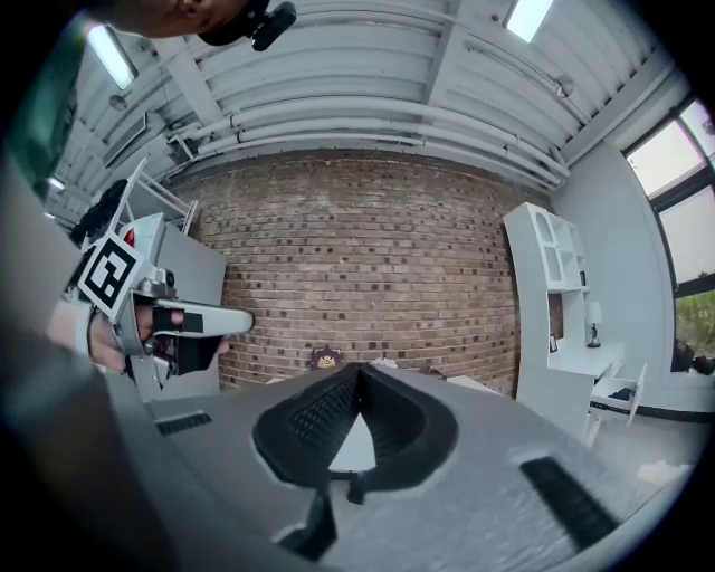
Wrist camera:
[INFO] farthest of the point at (422, 191) and the point at (368, 301): The point at (422, 191)
[INFO] farther object (the point at (236, 305) | the point at (451, 235)): The point at (451, 235)
[INFO] direct distance the point at (348, 187)–the point at (236, 305): 1150 millimetres
[INFO] distance the point at (451, 235) to the point at (379, 313): 781 millimetres
[INFO] Euclidean distance the point at (422, 191) to the point at (494, 251): 744 millimetres
